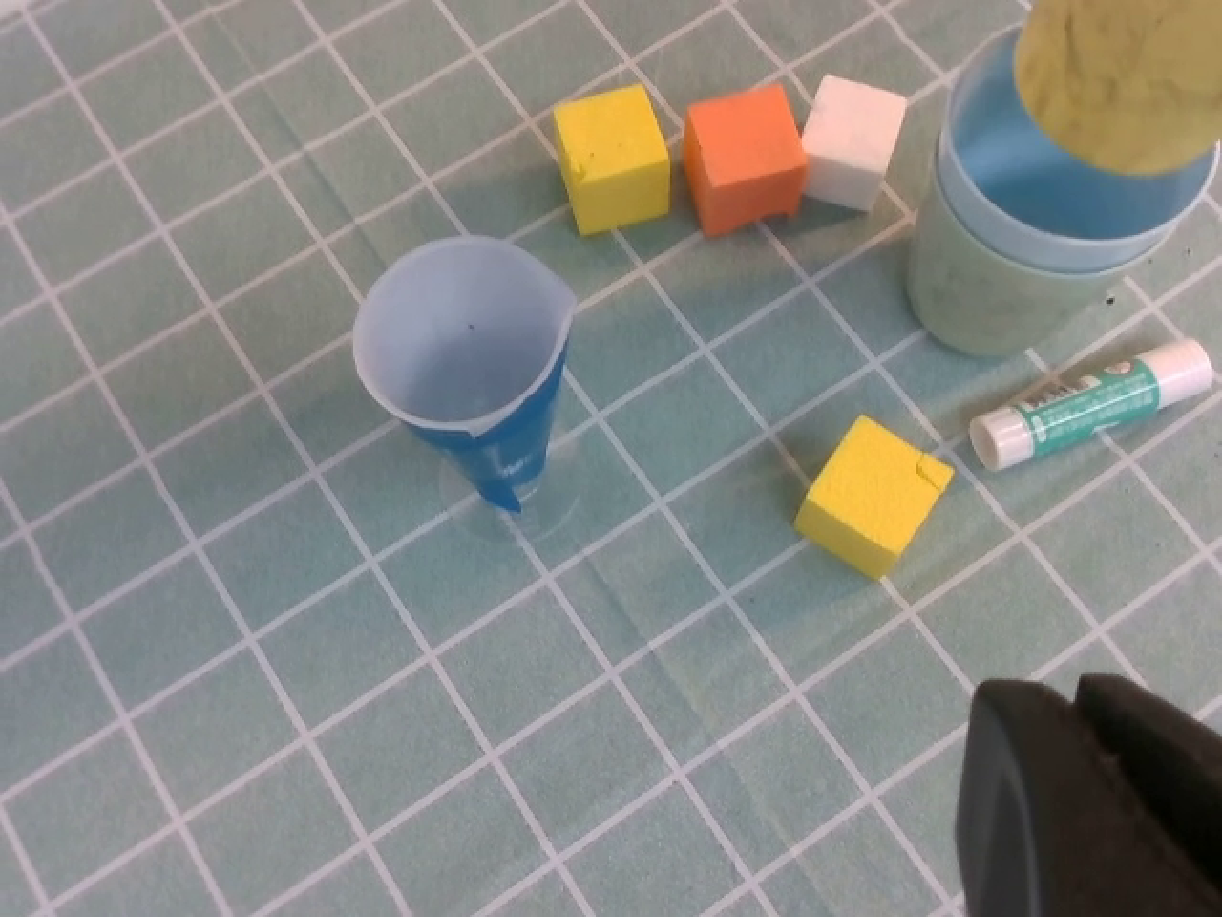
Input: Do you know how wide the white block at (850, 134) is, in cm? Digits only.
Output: 3.2
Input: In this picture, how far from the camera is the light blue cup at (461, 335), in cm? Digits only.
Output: 33.9
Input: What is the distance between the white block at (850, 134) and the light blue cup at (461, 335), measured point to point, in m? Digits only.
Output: 0.176
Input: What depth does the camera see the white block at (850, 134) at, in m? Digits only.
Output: 0.424
